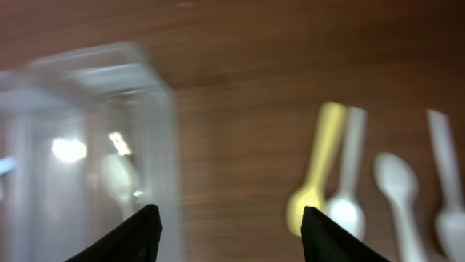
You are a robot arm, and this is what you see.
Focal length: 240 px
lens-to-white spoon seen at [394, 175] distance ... 264 mm.
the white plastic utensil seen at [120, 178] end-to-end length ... 77 mm.
